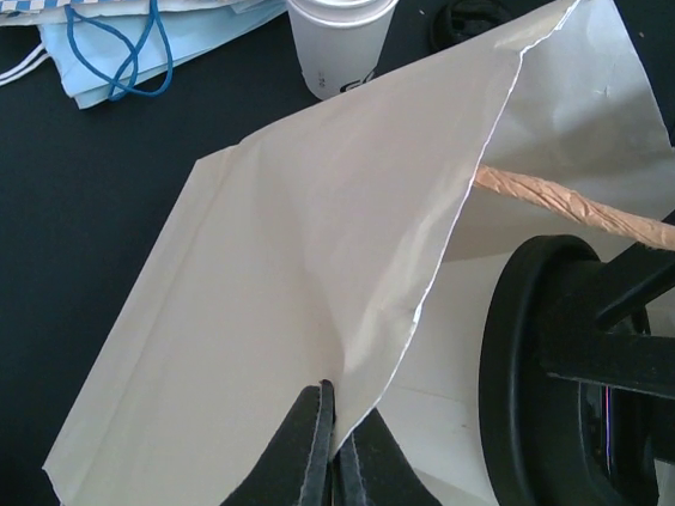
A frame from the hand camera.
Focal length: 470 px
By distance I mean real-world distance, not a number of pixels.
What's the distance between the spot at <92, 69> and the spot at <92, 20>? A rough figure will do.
6 cm
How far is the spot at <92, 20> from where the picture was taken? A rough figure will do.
38 cm
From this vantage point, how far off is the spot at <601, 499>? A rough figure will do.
12 cm
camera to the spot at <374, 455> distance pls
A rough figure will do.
6 cm
